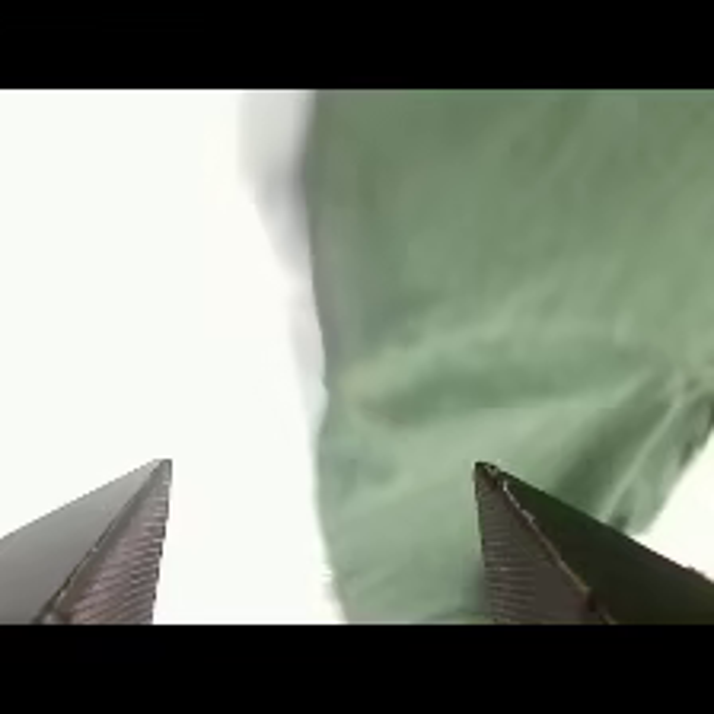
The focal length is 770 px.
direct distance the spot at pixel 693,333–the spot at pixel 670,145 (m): 0.10
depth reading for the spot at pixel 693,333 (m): 0.28
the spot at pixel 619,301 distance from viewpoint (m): 0.24
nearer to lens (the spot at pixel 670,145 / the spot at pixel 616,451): spot at pixel 670,145
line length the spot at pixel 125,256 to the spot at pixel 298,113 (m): 0.04
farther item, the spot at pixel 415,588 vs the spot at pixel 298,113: spot at pixel 415,588
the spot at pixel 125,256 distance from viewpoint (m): 0.15
